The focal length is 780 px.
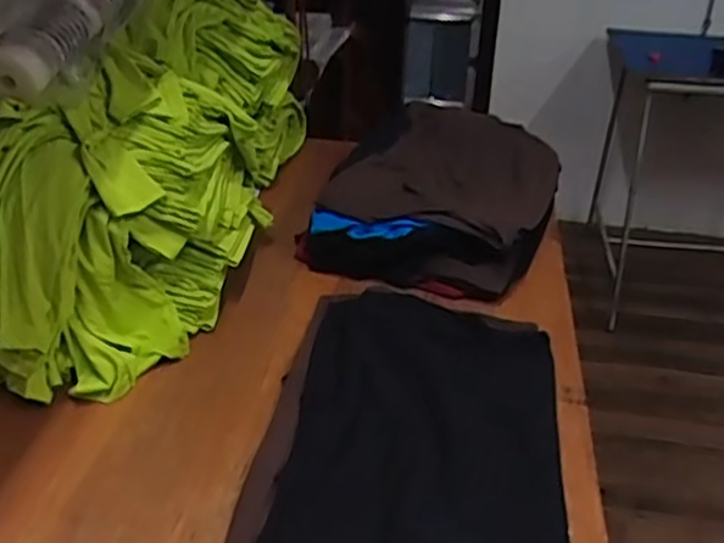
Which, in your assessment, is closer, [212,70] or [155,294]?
[155,294]

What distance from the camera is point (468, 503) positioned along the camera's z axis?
89.8 cm

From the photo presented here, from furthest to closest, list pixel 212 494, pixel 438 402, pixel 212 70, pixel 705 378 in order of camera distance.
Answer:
pixel 705 378
pixel 212 70
pixel 438 402
pixel 212 494

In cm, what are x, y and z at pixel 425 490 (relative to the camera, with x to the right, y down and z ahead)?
(7.3, 24.8, 90.1)

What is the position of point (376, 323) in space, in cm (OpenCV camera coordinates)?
(2.1, 7.7, 117.2)

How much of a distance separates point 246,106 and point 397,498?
0.808 metres

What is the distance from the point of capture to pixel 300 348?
1137 mm

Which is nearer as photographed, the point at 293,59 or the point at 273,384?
the point at 273,384

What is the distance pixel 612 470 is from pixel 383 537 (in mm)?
1377

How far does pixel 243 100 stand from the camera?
1408 mm

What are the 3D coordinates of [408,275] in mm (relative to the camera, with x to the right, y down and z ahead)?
(78, 7, 1297)

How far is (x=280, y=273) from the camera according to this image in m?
1.317

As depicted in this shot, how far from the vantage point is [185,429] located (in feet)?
3.323

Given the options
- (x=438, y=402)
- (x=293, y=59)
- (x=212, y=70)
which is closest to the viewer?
(x=438, y=402)

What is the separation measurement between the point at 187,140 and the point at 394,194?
0.380m

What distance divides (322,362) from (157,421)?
233 mm

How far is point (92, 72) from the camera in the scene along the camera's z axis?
1.086m

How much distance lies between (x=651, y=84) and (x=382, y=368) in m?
1.805

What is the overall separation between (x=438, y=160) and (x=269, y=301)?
0.515 metres

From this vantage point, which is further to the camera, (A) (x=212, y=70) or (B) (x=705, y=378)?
(B) (x=705, y=378)

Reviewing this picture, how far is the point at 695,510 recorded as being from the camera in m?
2.011

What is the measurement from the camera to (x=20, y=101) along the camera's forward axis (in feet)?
3.352

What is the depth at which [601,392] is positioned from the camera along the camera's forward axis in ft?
7.536
